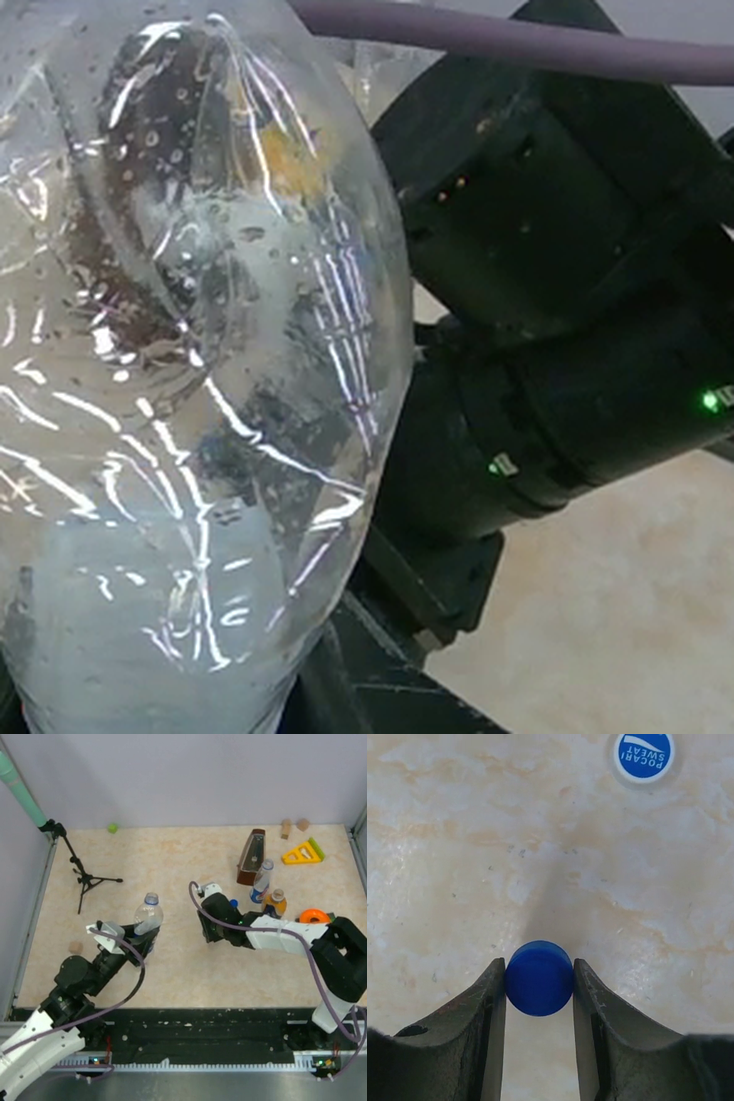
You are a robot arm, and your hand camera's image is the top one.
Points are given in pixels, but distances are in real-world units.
distance from the spot at pixel 100,520 to the spot at pixel 285,391 is roughly 0.019 meters
The spot at pixel 109,65 sits 0.091 meters from the camera.
The distance between the lens and the spot at pixel 100,520 is 0.085 meters.
The camera sees the spot at pixel 255,505 at a depth of 0.089 meters.
The spot at pixel 725,520 sits deeper in the scene than the spot at pixel 285,391, by 0.476 meters.
